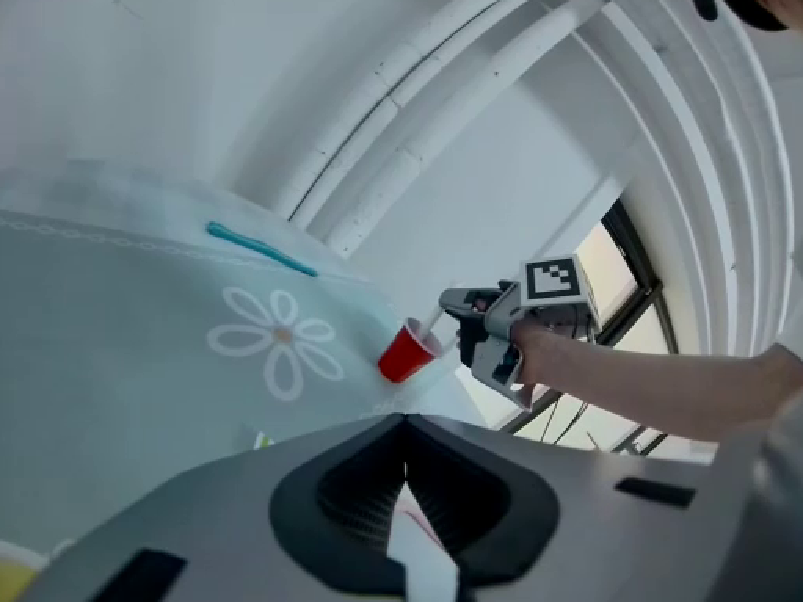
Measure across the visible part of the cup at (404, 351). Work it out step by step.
Real size ≈ 5.1 cm
Endpoints: (393, 340), (420, 367)
Apparent size = √((420 - 393)² + (367 - 340)²) = 38 px
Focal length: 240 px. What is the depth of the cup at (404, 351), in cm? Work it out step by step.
Distance from the camera = focal length · real size / apparent size = 240 · 5.1 / 38 = 32.2 cm
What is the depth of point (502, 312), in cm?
23.0
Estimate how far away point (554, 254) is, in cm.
79.0
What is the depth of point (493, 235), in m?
0.781
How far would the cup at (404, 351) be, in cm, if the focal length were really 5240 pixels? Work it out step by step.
Distance from the camera = focal length · real size / apparent size = 5240 · 5.1 / 38 = 703.3 cm
